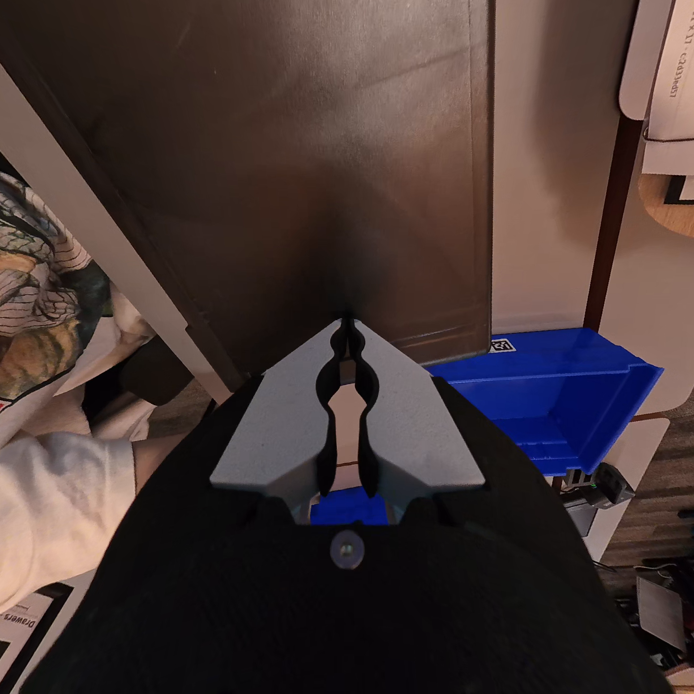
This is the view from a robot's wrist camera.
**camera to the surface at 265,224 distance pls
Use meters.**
Maybe 0.126 m.

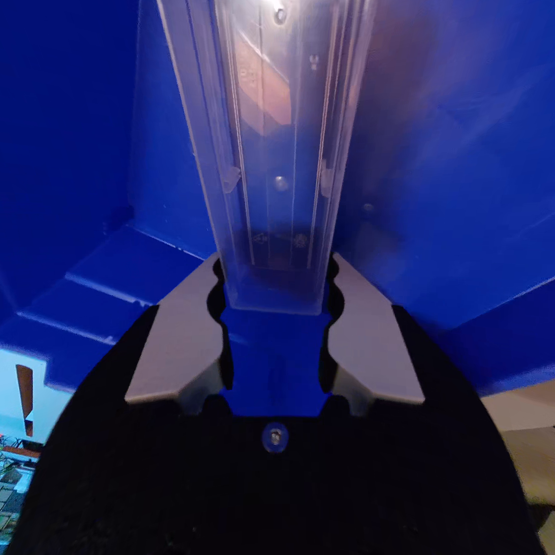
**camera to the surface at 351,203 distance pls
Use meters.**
Maybe 0.134 m.

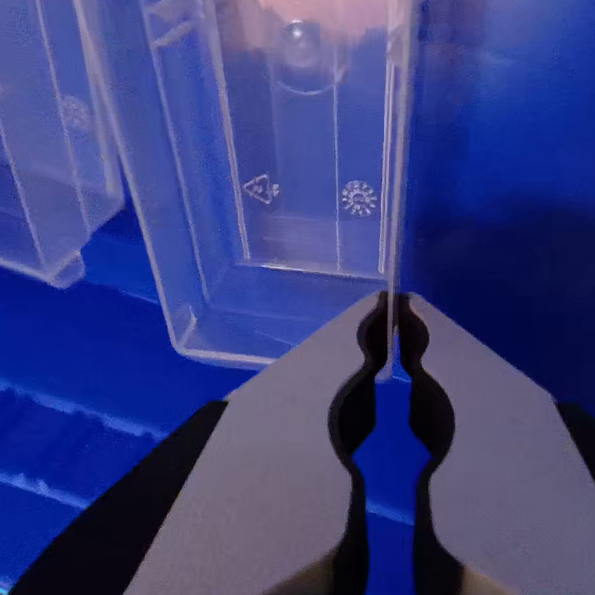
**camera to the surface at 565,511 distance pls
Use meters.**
Maybe 0.069 m.

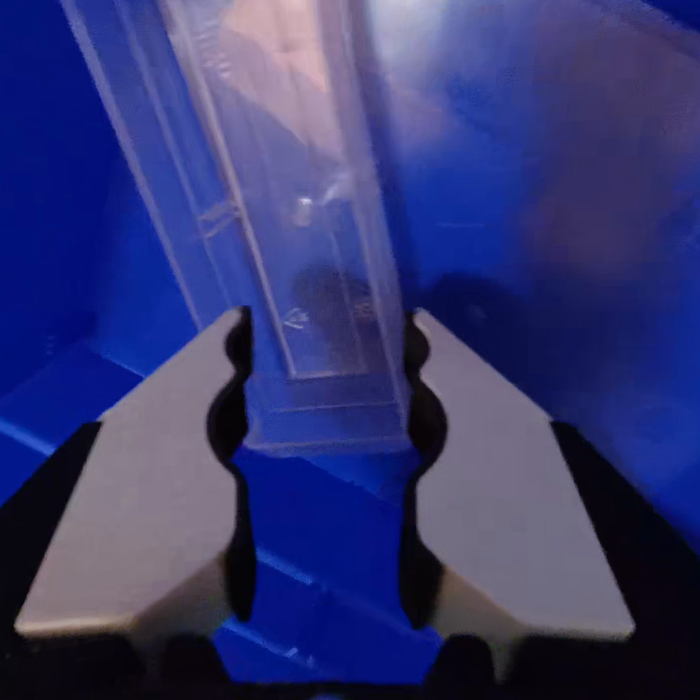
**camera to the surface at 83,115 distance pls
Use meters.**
Maybe 0.152 m.

